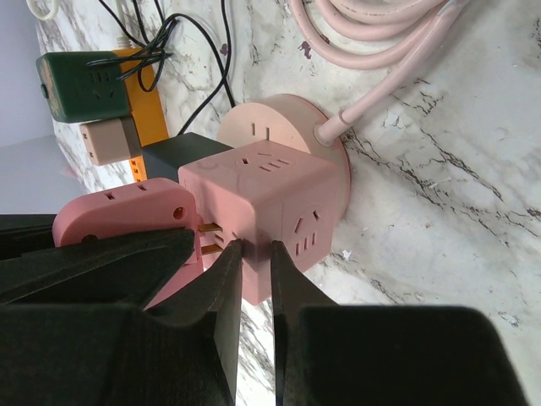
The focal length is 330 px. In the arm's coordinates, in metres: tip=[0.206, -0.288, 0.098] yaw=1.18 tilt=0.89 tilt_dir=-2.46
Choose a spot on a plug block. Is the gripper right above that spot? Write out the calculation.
Plug block: pixel (265, 190)
Spot straight below the gripper: (297, 228)
Gap right in the picture ≈ -0.002 m
Gap up in the picture ≈ 0.025 m
Picture right, in the arm's axes = (cos(yaw), sin(yaw)) = (cos(1.18), sin(1.18)) = (0.381, 0.925)
Picture up, in the arm's axes = (-sin(yaw), cos(yaw)) = (-0.925, 0.381)
Move = gap right × picture right + gap up × picture up = -0.002 × (0.381, 0.925) + 0.025 × (-0.925, 0.381) = (-0.024, 0.008) m
New position = tip + move = (0.206, -0.288) + (-0.024, 0.008) = (0.182, -0.280) m
Distance to move = √((-0.024)² + 0.008²) = 0.025 m
Lined up (within 0.02 m)? 0.025 ≥ 0.02, so no
